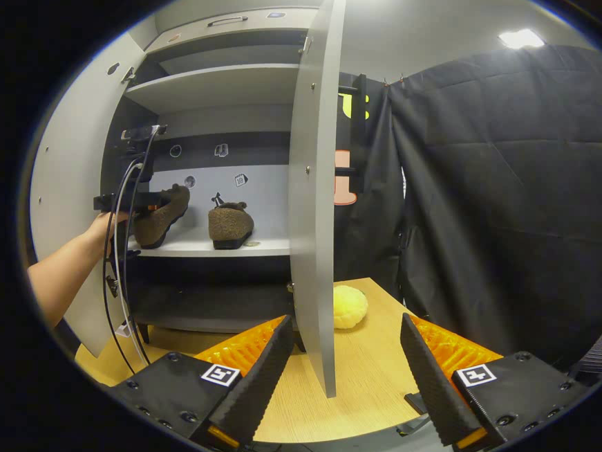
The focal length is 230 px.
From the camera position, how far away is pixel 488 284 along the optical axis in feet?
1.91

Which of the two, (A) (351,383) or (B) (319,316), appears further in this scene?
(A) (351,383)

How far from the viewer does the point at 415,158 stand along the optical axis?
0.93m

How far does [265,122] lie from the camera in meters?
0.64

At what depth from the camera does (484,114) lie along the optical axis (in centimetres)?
52.5

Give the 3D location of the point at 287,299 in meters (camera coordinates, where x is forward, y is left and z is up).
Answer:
(0.550, 0.041, -0.215)

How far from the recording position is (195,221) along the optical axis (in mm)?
666

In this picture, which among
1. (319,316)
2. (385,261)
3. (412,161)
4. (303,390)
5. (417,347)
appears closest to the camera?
(417,347)

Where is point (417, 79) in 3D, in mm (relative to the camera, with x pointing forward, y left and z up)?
(819, -567, 911)

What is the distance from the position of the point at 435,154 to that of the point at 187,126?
1.01m

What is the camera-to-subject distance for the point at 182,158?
2.056 feet

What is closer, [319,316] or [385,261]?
[319,316]

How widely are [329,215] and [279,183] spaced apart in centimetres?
54.4

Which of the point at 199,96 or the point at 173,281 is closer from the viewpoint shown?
the point at 199,96

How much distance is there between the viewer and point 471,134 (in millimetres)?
611

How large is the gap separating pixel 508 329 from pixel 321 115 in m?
0.96

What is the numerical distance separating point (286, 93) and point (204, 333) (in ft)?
2.67

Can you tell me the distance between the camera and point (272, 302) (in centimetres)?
53.3

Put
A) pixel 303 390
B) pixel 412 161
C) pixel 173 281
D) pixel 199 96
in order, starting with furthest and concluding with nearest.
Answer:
pixel 412 161
pixel 173 281
pixel 199 96
pixel 303 390

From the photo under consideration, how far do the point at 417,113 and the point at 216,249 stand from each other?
1111mm

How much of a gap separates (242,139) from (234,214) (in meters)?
0.36

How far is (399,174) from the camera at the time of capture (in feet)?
3.60

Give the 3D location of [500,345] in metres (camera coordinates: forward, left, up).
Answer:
(0.460, -0.729, -0.546)
